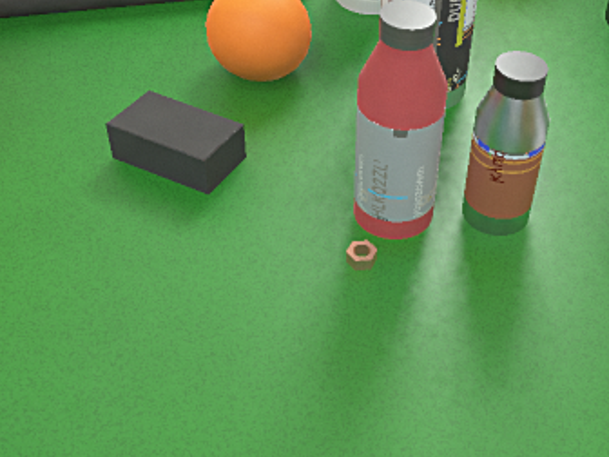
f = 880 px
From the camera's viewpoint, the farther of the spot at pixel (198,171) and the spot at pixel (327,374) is the spot at pixel (198,171).
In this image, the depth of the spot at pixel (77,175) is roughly 587mm.
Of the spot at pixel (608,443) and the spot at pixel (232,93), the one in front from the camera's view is the spot at pixel (608,443).
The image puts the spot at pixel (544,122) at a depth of 490mm.
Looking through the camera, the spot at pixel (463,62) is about 617mm away.
